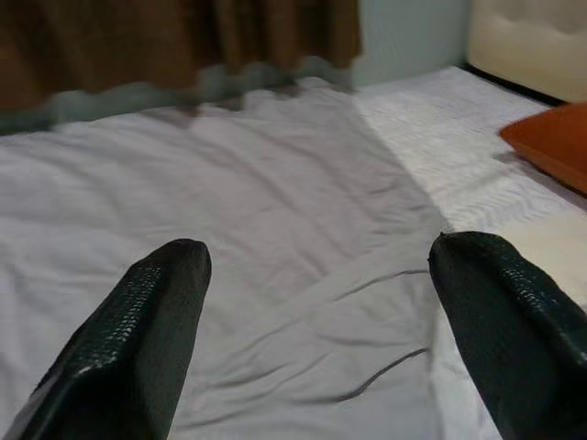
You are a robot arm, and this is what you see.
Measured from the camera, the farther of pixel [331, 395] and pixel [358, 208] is pixel [358, 208].
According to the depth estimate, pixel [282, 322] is 16.6 inches from the camera.
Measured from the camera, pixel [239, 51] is 33.8 inches away.
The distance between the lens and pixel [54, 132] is 35.3 inches.
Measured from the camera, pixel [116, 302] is 2.6 inches away.
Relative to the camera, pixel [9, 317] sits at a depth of 18.8 inches.
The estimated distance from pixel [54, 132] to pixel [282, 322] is 32.4 inches.
